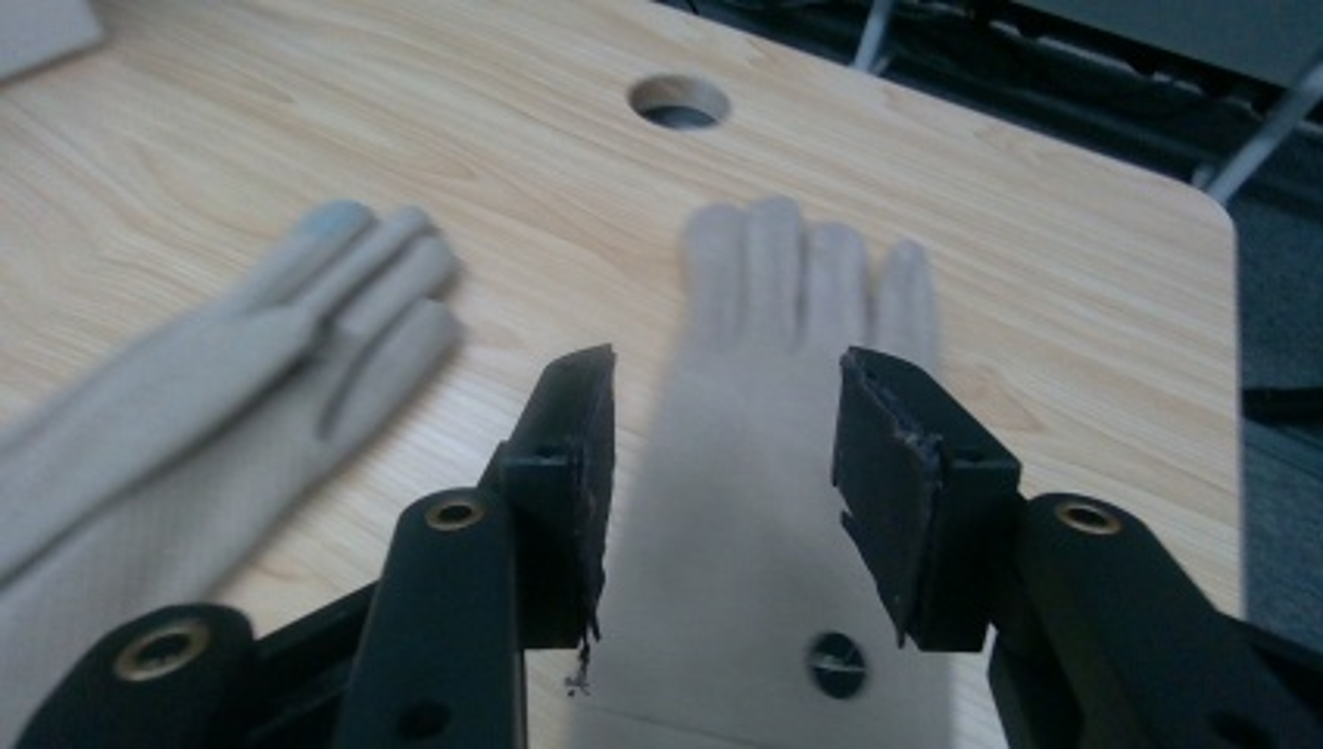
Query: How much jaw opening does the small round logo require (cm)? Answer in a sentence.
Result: From the image, the width of the small round logo is estimated at 1.3cm.
